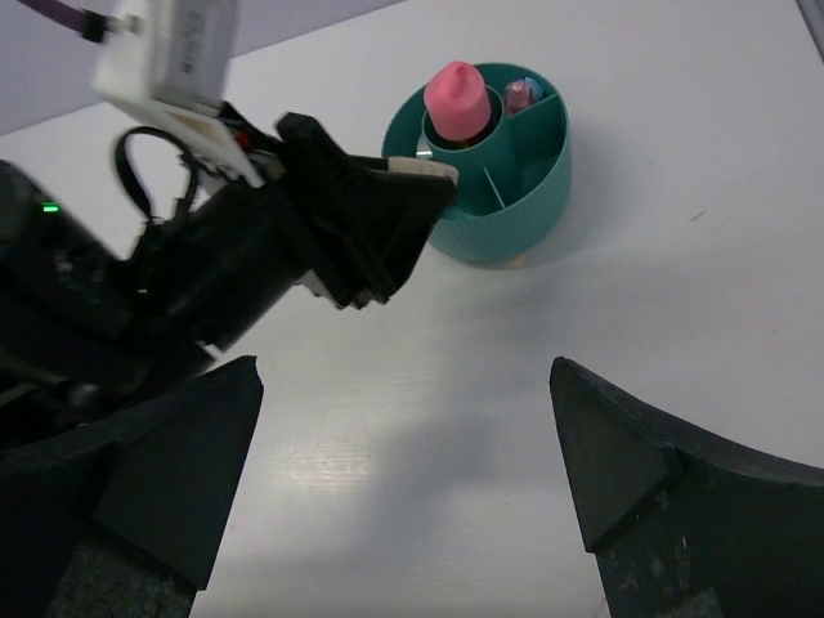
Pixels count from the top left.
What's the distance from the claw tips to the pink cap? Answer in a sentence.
Measured from the fingertips, the pink cap is 23.7 centimetres away.

